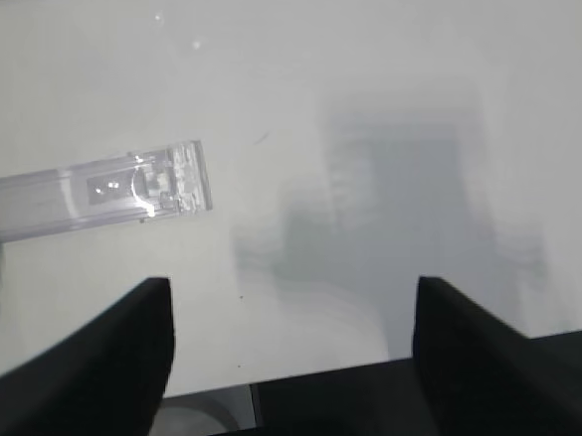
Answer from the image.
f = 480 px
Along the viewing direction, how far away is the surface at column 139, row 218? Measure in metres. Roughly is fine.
0.26 metres
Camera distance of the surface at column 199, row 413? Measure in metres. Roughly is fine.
0.28 metres
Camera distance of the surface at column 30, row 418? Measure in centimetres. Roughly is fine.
6 centimetres
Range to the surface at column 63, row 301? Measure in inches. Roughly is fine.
10 inches
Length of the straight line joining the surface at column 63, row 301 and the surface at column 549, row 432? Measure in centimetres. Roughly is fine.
25 centimetres
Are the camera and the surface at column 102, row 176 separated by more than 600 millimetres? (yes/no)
no
